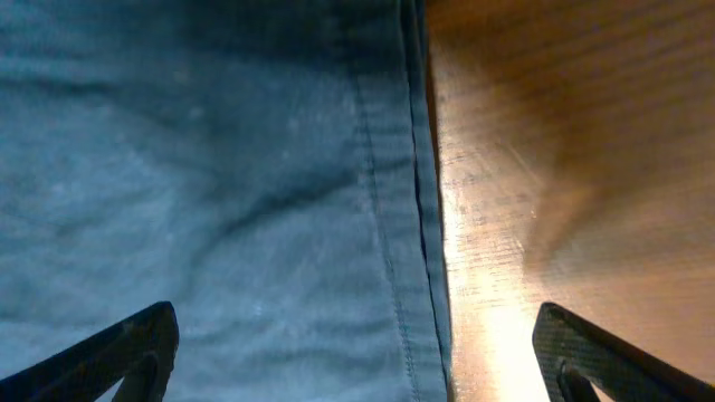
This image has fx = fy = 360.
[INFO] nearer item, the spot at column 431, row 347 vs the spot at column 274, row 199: the spot at column 274, row 199
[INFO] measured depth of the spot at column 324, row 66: 82 millimetres
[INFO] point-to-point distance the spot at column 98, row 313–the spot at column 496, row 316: 151 millimetres
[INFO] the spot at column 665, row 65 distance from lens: 71 millimetres
